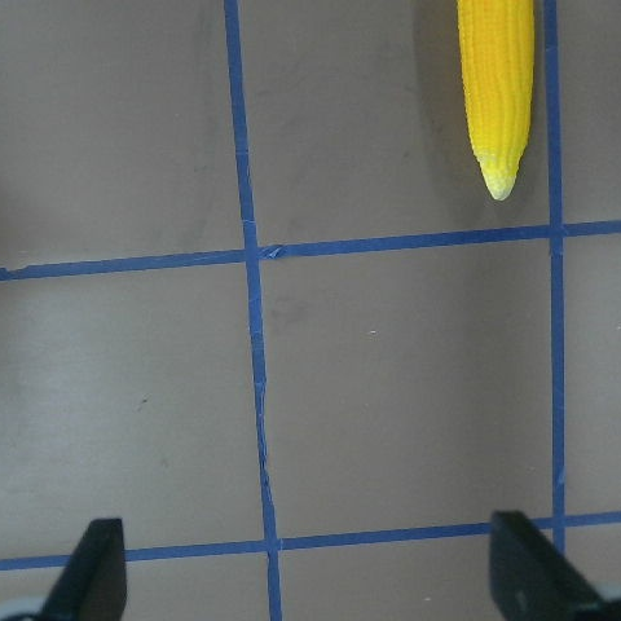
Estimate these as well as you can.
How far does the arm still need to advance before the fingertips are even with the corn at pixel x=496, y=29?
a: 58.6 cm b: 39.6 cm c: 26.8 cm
c
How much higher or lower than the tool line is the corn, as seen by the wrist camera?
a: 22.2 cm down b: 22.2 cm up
b
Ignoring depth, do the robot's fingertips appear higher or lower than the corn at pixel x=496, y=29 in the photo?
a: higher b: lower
b
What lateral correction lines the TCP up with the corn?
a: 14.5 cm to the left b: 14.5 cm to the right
b
